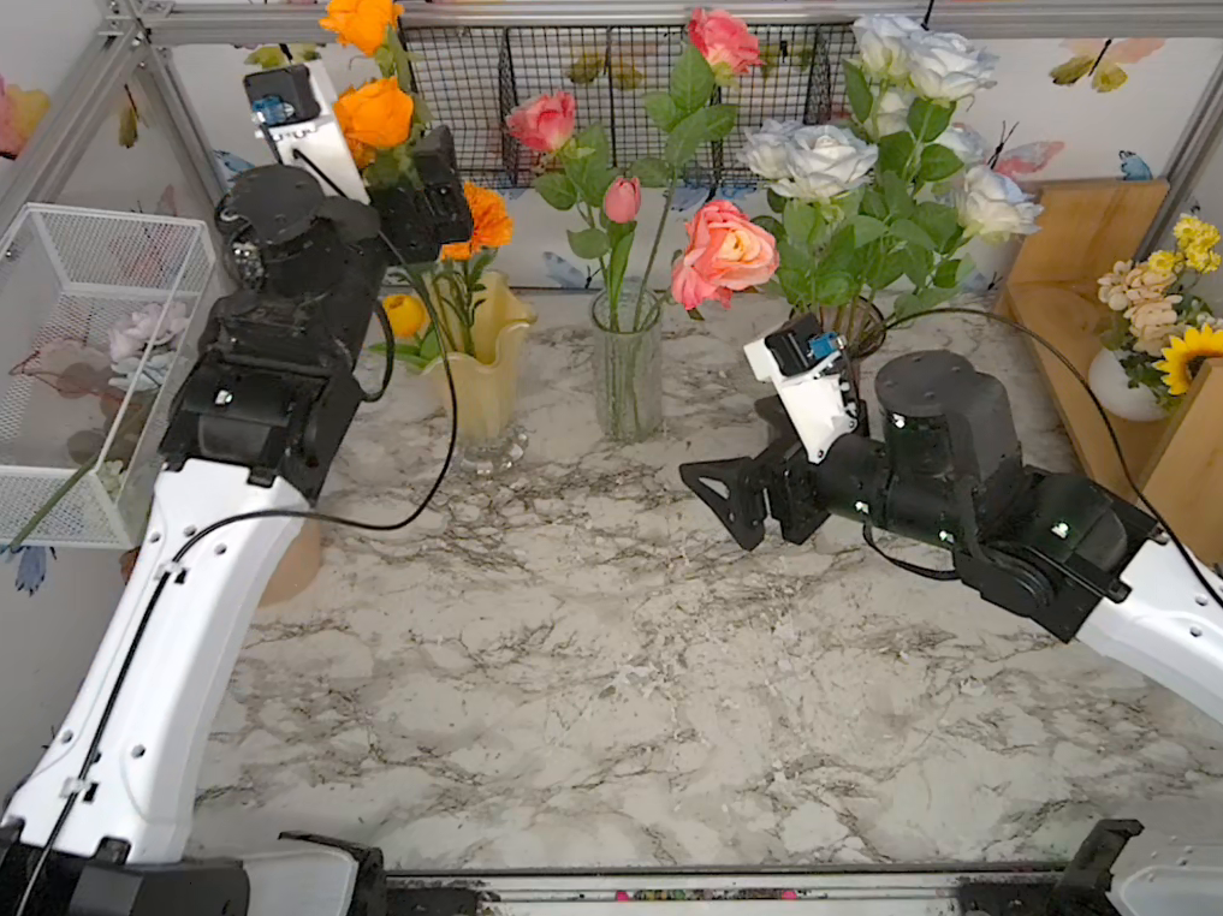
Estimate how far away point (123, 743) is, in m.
0.400
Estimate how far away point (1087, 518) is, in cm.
50.6
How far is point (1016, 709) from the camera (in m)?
0.880
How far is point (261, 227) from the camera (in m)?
0.459
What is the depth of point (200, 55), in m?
1.006
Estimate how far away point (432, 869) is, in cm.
79.4
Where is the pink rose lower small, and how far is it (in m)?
(621, 200), 0.873 m
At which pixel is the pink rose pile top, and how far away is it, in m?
(725, 251), 0.666 m
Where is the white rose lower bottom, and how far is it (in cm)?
(830, 247), 83.8 cm
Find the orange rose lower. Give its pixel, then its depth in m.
(363, 17), 0.828 m
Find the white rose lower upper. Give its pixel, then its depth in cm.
(769, 147), 81.3 cm
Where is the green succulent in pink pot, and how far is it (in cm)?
(289, 583), 96.0 cm
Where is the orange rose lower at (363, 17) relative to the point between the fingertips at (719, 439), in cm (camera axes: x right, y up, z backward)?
-31.4, 37.6, -13.5
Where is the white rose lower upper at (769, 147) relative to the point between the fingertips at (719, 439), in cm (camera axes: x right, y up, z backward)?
5.4, 25.4, -12.0
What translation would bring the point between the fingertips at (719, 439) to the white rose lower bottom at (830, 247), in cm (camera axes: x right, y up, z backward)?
11.4, 16.8, -14.4
